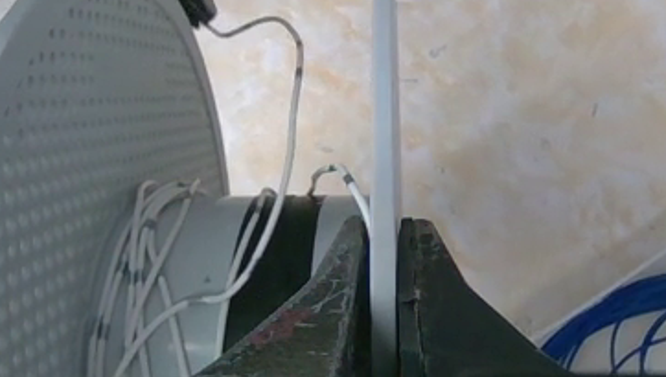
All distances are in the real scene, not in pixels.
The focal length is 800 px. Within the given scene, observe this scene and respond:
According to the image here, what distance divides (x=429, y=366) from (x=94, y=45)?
0.375 ft

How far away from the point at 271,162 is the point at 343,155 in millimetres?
41

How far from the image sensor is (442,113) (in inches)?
16.77

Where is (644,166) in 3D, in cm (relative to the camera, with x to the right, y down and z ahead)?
(15.8, -1.1, 39.0)

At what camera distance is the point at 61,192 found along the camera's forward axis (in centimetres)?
15.6

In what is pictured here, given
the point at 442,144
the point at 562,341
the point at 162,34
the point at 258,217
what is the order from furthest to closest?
the point at 442,144 > the point at 562,341 > the point at 162,34 > the point at 258,217

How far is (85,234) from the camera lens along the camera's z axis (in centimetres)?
16.6

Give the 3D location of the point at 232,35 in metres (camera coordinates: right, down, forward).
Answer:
(-0.058, -0.090, 0.471)

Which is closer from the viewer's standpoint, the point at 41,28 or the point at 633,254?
the point at 41,28

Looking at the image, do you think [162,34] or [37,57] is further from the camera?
[162,34]

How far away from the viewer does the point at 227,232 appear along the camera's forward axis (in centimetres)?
18.1

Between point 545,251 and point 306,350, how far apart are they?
0.326 meters

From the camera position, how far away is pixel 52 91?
0.151 meters

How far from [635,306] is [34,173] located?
30.3 centimetres

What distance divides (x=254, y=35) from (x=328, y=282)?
0.374 meters

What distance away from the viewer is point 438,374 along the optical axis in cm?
7.9

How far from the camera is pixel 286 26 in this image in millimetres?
463

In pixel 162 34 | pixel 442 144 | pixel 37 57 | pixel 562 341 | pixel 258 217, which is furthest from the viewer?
pixel 442 144

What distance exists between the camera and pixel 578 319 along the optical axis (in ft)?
1.242

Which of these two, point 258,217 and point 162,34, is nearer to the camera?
point 258,217

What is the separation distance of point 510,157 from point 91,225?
282 mm

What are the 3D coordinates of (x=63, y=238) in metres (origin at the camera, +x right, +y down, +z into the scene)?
(-0.050, 0.009, 0.157)

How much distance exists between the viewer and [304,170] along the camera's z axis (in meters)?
0.441
